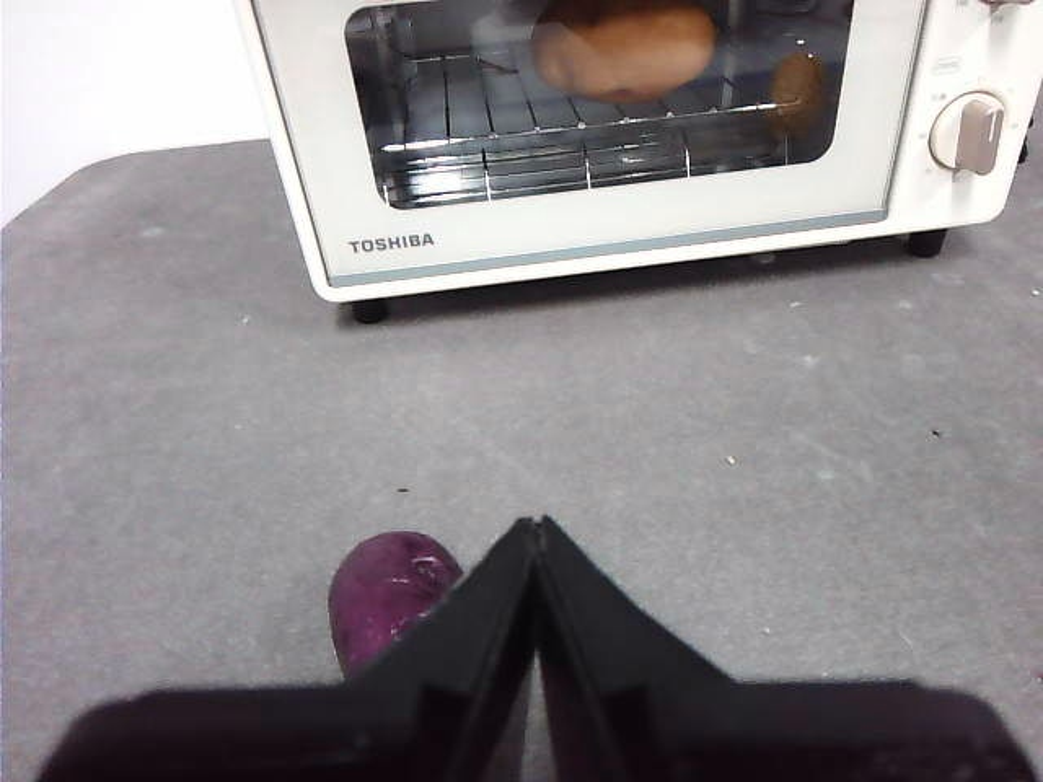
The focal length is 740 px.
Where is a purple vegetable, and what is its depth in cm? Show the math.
Location: (388, 592)
Endpoints: (331, 632), (435, 541)
Apparent size = sqrt((435 - 331)^2 + (632 - 541)^2) = 138 px
Physical size ≈ 3.9 cm
Depth = focal length * physical size / apparent size = 740 * 3.9 / 138 = 20.9 cm
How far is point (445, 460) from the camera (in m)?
0.316
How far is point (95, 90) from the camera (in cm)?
70.0
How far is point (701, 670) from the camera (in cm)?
8.1
